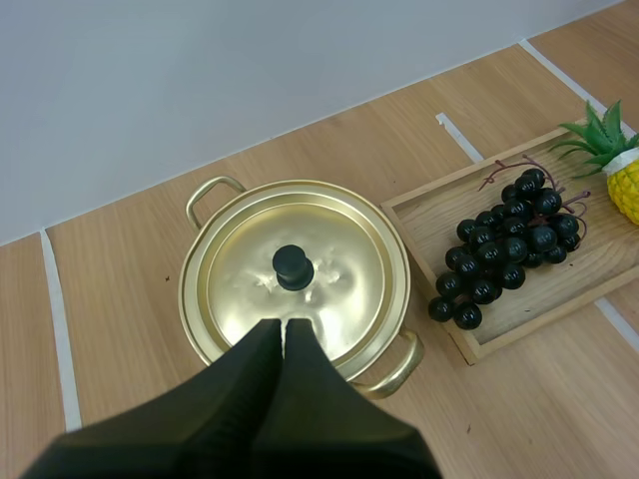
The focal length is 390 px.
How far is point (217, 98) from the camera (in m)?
0.376
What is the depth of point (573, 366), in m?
0.314
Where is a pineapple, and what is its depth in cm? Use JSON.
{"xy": [615, 154], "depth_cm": 34.6}
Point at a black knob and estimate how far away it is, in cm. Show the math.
Location: (292, 264)
Opposite edges: (276, 275), (308, 259)
Size in the image = √((308 - 276)² + (275 - 259)²) = 36 px
True size ≈ 2.4 cm
Distance = focal length × true size / size in the image = 390 × 2.4 / 36 = 26.0 cm
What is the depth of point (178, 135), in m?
0.391
